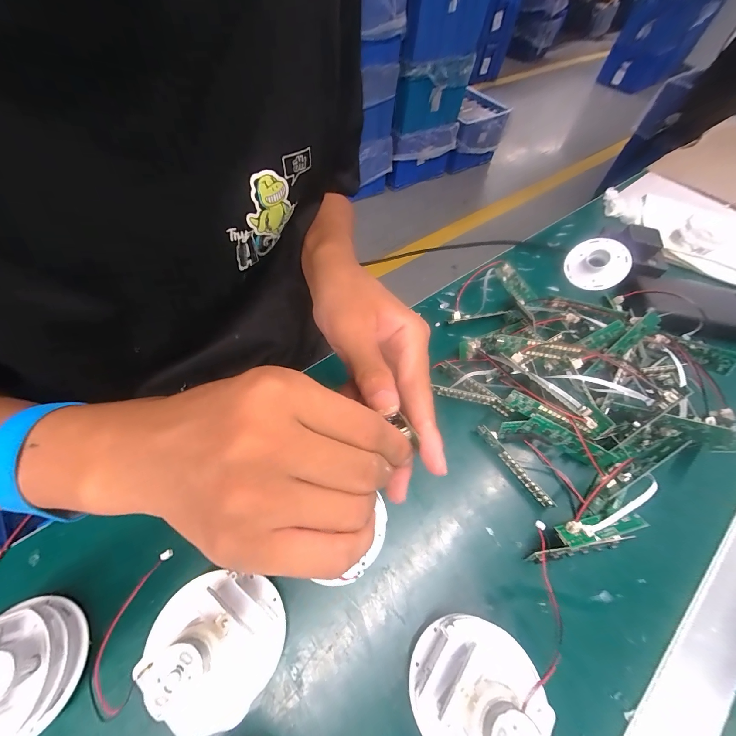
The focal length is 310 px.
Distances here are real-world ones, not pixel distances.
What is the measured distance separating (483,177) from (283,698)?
2333 millimetres

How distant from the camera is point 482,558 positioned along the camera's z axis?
0.795ft

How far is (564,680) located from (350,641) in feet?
0.476

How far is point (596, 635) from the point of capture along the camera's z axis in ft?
0.716

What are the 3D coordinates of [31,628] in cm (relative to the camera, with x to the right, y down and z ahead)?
(-19.3, 15.0, 17.8)

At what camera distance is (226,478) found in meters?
0.106

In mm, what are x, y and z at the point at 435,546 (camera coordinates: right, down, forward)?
(54, 141, 246)

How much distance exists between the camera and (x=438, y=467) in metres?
0.149

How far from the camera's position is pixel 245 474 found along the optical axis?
4.12 inches

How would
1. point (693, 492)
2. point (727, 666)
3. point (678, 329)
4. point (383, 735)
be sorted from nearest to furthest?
point (383, 735)
point (727, 666)
point (693, 492)
point (678, 329)

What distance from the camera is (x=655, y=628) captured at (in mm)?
220

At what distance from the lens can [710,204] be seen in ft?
1.486

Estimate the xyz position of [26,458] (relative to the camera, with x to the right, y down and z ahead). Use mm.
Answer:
(-164, 43, 149)

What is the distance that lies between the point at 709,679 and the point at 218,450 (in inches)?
13.99

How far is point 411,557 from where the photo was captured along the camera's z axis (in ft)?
0.784

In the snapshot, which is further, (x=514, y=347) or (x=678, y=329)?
(x=678, y=329)

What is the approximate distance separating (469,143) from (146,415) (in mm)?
2158

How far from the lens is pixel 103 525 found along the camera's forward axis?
0.747 ft

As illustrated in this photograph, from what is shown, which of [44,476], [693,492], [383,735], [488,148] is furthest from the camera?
[488,148]

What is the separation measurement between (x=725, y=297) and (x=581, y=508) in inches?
13.21

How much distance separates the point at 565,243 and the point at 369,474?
0.476 meters

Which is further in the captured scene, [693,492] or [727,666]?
[693,492]
